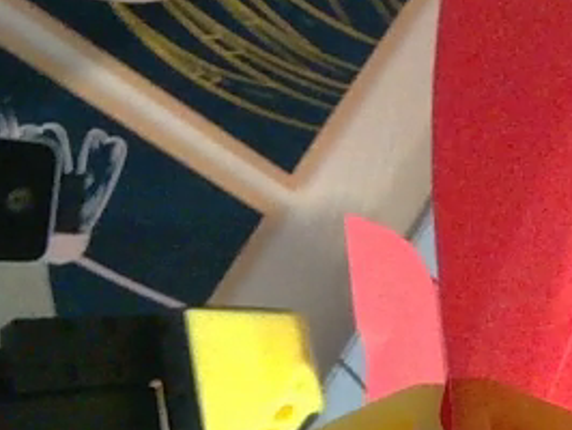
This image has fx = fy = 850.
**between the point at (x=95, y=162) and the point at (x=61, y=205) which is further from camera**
the point at (x=95, y=162)

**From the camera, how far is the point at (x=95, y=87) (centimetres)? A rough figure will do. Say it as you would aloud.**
seventy-seven centimetres

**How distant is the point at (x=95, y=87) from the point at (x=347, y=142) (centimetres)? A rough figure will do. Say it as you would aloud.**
twenty-four centimetres

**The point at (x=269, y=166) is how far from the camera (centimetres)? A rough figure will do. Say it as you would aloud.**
eighty-one centimetres

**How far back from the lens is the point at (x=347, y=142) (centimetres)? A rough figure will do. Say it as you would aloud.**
eighty-three centimetres

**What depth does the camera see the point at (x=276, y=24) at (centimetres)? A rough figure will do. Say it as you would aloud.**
eighty centimetres

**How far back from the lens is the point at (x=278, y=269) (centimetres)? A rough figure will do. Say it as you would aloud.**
eighty-three centimetres

